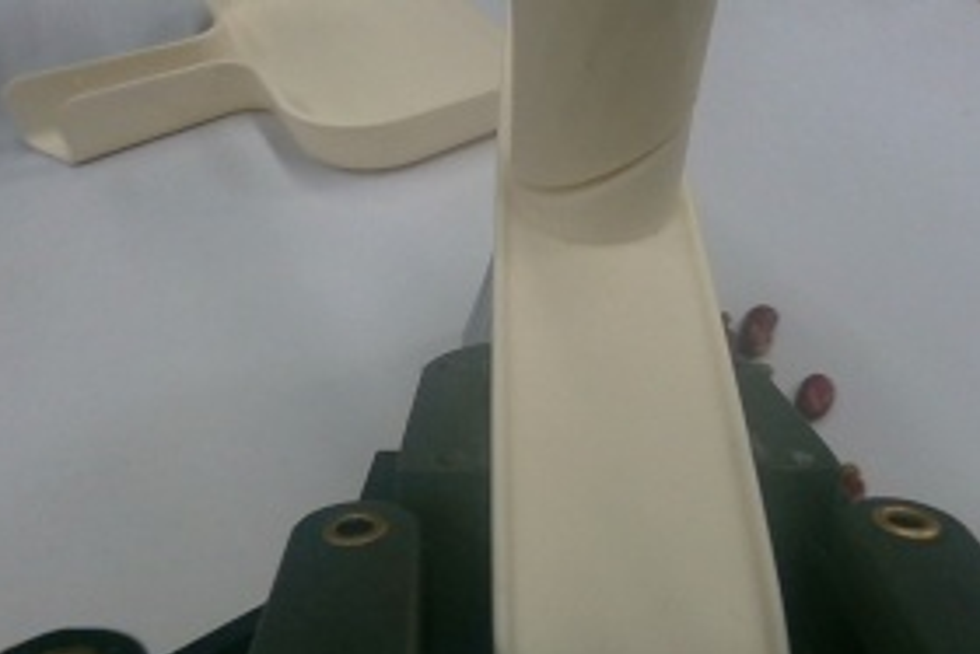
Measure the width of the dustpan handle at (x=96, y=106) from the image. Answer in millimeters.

A grasp on the dustpan handle at (x=96, y=106) requires a jaw opening of about 31 millimeters.

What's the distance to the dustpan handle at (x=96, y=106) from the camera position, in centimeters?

From the lens, the dustpan handle at (x=96, y=106) is about 26.0 centimeters away.

